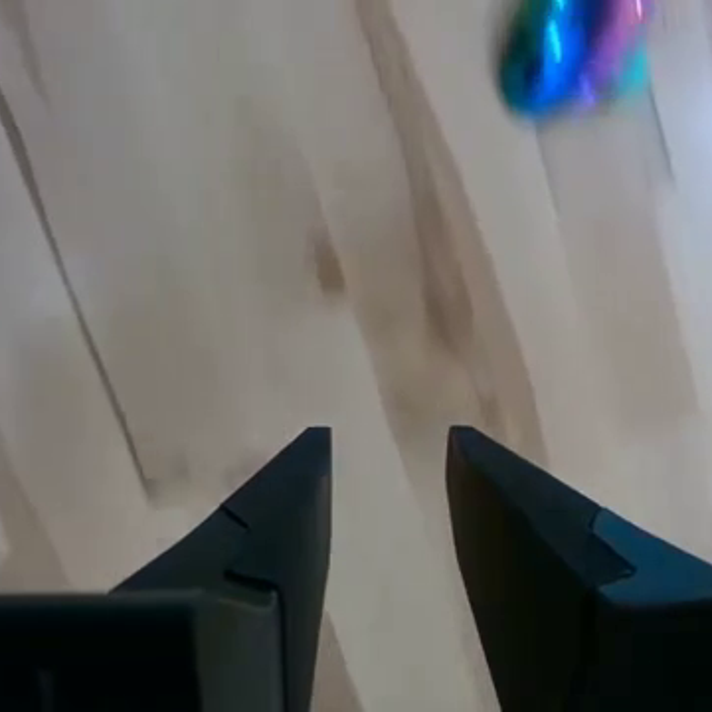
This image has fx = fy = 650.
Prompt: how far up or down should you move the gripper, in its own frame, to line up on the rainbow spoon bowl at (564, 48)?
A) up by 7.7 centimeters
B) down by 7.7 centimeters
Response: A)

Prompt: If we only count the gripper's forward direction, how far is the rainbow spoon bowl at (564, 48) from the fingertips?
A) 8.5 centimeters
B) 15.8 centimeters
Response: B)

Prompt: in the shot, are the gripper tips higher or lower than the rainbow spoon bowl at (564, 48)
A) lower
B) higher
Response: A)

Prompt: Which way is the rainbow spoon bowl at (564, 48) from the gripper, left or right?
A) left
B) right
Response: B)

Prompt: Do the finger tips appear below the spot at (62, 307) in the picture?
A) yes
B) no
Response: A)

